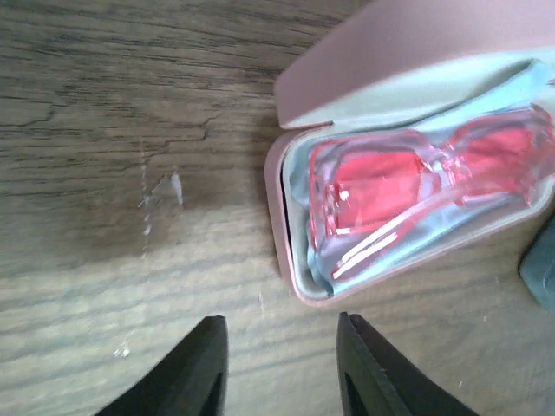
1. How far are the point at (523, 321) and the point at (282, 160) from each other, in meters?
It's about 0.233 meters.
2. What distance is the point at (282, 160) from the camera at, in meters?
That's 0.121 meters.
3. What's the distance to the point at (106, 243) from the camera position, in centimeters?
Close to 11.3 centimeters.
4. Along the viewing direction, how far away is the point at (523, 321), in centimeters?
The point at (523, 321) sits about 24.2 centimeters away.
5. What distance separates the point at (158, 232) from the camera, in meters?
About 0.119 meters.
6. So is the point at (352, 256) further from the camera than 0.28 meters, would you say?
No.
